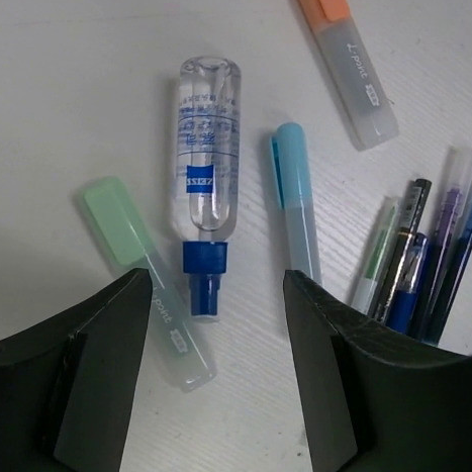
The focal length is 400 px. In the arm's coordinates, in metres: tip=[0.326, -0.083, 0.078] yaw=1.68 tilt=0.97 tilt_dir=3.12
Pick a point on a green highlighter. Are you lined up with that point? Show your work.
Green highlighter: pixel (114, 221)
Where the gripper would land if lowered straight down: (202, 274)
Error right in the picture ~ -0.042 m
Error up in the picture ~ 0.026 m
Picture right, in the arm's axes = (cos(yaw), sin(yaw)) = (cos(1.68), sin(1.68)) = (-0.109, 0.994)
Picture up, in the arm's axes = (-sin(yaw), cos(yaw)) = (-0.994, -0.109)
Move = error right * picture right + error up * picture up = -0.042 * (-0.109, 0.994) + 0.026 * (-0.994, -0.109) = (-0.021, -0.045) m
Goal = tip + move = (0.326, -0.083) + (-0.021, -0.045) = (0.305, -0.128) m
Distance to move = sqrt((-0.021)**2 + (-0.045)**2) = 0.050 m
Lined up (within 0.02 m)? 0.050 >= 0.02, so no
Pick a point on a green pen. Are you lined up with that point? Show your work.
Green pen: pixel (375, 267)
Where the gripper would land if lowered straight down: (202, 274)
Error right in the picture ~ 0.102 m
Error up in the picture ~ 0.002 m
Picture right, in the arm's axes = (cos(yaw), sin(yaw)) = (cos(1.68), sin(1.68)) = (-0.109, 0.994)
Picture up, in the arm's axes = (-sin(yaw), cos(yaw)) = (-0.994, -0.109)
Move = error right * picture right + error up * picture up = 0.102 * (-0.109, 0.994) + 0.002 * (-0.994, -0.109) = (-0.013, 0.101) m
Goal = tip + move = (0.326, -0.083) + (-0.013, 0.101) = (0.313, 0.018) m
Distance to move = sqrt((-0.013)**2 + 0.101**2) = 0.102 m
Lined up (within 0.02 m)? 0.102 >= 0.02, so no
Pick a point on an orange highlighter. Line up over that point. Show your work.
Orange highlighter: pixel (325, 7)
Where the gripper would land if lowered straight down: (202, 274)
Error right in the picture ~ 0.068 m
Error up in the picture ~ 0.145 m
Picture right, in the arm's axes = (cos(yaw), sin(yaw)) = (cos(1.68), sin(1.68)) = (-0.109, 0.994)
Picture up, in the arm's axes = (-sin(yaw), cos(yaw)) = (-0.994, -0.109)
Move = error right * picture right + error up * picture up = 0.068 * (-0.109, 0.994) + 0.145 * (-0.994, -0.109) = (-0.152, 0.052) m
Goal = tip + move = (0.326, -0.083) + (-0.152, 0.052) = (0.174, -0.031) m
Distance to move = sqrt((-0.152)**2 + 0.052**2) = 0.161 m
Lined up to begin with (within 0.02 m)? 0.161 >= 0.02, so no
